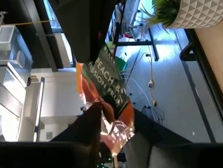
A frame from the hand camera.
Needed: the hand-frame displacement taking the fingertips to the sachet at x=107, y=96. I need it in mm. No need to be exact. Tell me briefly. The fingertips need to go 3 mm to the left, 11 mm up and 5 mm back.
